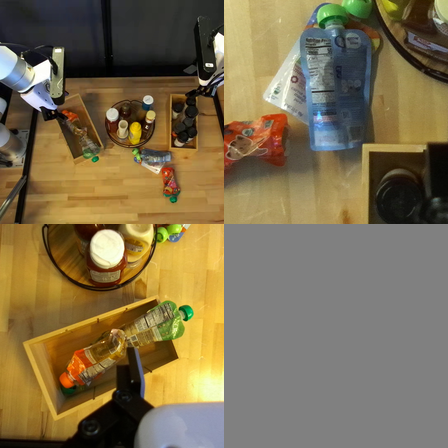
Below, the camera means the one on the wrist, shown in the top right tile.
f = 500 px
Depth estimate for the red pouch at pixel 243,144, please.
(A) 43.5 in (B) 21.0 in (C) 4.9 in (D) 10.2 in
(B)
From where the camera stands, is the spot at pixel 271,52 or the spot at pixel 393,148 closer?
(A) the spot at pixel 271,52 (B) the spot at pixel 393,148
(B)
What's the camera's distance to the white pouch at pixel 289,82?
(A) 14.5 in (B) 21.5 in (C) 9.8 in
(B)
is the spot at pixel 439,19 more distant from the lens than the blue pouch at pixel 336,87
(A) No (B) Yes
(A)
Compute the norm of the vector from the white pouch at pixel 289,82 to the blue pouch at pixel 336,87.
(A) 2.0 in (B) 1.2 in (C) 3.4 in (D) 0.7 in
(A)
